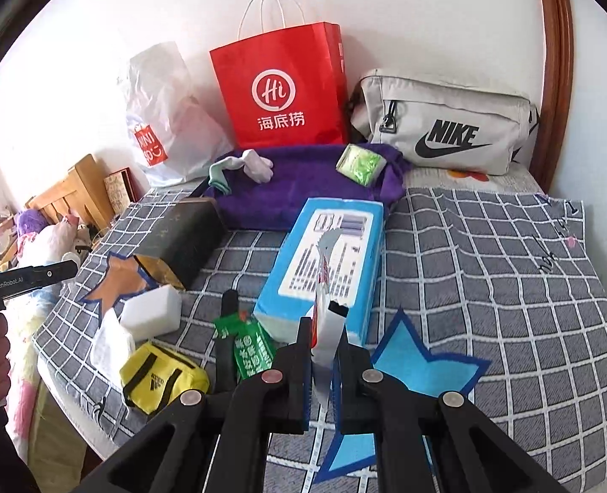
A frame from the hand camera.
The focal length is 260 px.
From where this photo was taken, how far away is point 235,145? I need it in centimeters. I'd estimate 55.1cm.
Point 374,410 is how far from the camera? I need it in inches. Close to 2.4in.
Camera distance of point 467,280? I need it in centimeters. 23.5cm.
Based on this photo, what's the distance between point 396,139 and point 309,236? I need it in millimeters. Close to 286mm.
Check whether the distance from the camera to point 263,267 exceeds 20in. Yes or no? No.
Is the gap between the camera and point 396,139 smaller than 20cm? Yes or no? No.
